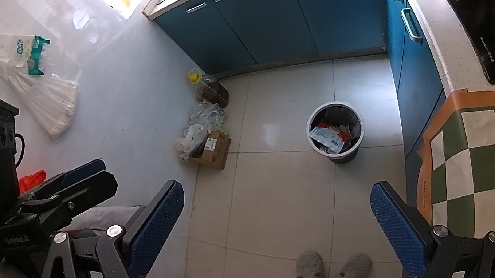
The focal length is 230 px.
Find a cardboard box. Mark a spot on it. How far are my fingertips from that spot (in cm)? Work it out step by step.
Where the fingertips would meet: pixel (280, 178), depth: about 12.9 cm
Cardboard box: pixel (216, 147), depth: about 125.3 cm
Ahead = object depth - fingertip depth = 125.3 - 12.9 = 112.4 cm
Right of the fingertips: about -35.5 cm
Down from the fingertips: about 14.4 cm
Distance = sqrt(ahead^2 + right^2 + down^2) = sqrt(112.4^2 + (-35.5)^2 + 14.4^2) = 118.7 cm
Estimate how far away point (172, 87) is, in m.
1.239
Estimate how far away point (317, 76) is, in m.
1.357
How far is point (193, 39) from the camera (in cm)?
124.5
